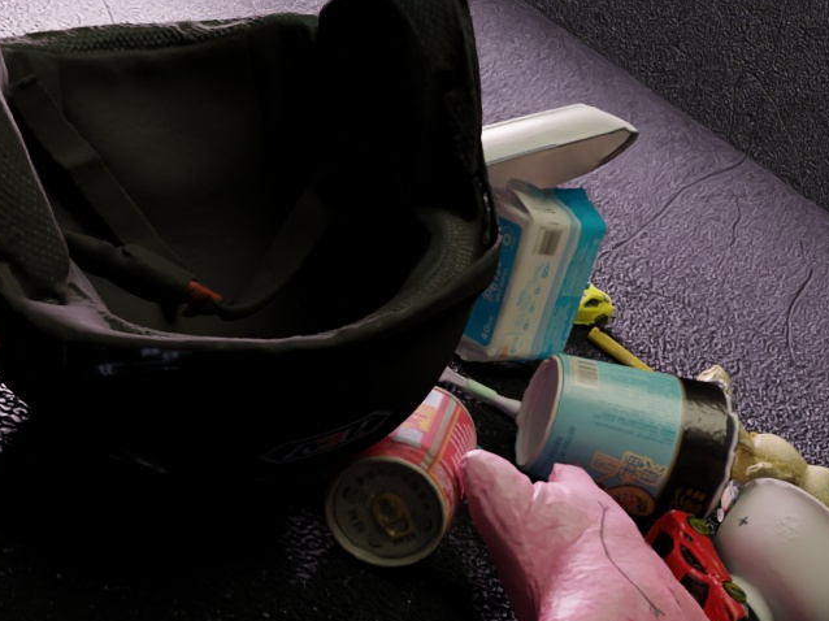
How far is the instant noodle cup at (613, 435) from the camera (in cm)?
77.5
